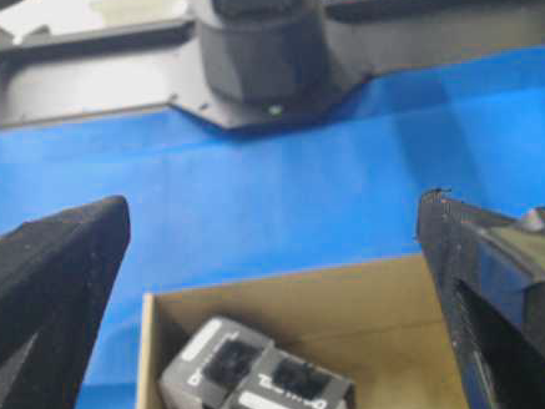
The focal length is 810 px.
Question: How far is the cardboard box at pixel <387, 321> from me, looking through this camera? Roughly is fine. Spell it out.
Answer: Fifty-five centimetres

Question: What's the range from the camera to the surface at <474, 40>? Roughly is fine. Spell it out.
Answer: Eighty-three centimetres

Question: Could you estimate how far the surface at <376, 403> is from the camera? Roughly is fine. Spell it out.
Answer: Fifty-two centimetres

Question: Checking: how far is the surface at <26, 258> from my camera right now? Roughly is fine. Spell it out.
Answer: Eleven centimetres

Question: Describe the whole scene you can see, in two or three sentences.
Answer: An open cardboard box sits on a bright blue surface, with grey and black boxy items lying in its lower left part. Dark gripper fingers reach in from the left and right edges. Along the top is a grey metal frame or rail with a dark, rounded piece of equipment mounted on it.

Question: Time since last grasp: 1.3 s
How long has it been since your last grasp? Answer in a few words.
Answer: 1.3 seconds

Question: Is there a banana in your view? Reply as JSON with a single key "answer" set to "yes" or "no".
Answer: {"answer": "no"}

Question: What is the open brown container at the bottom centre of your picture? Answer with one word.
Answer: Box

